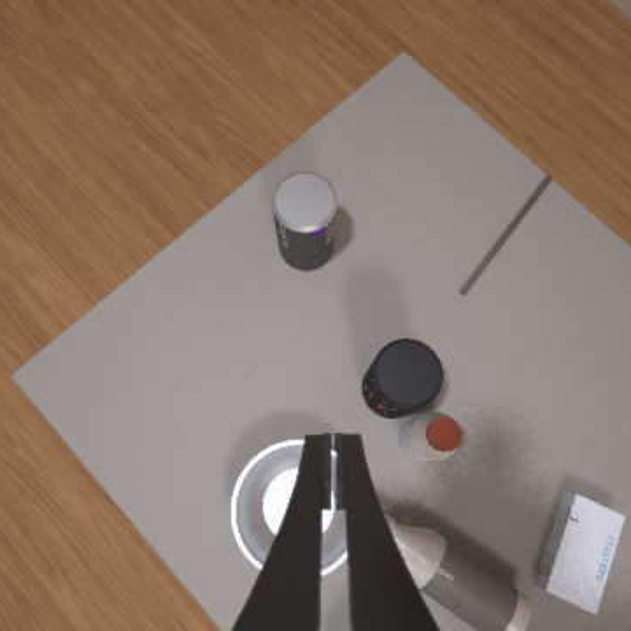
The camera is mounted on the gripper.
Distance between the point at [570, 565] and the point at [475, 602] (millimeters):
111 millimetres
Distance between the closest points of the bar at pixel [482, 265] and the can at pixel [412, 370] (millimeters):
110 millimetres
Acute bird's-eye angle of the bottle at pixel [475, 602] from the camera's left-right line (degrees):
34°
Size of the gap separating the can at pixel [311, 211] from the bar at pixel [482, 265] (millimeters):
157 millimetres
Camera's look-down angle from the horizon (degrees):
75°
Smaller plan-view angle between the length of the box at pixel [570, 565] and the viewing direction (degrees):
24°
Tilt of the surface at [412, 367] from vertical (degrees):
90°
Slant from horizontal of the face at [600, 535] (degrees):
0°
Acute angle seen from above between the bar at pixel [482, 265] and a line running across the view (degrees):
52°
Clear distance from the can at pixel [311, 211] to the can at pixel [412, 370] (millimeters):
132 millimetres
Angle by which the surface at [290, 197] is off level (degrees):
0°
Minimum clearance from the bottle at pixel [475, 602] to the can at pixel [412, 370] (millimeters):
96 millimetres
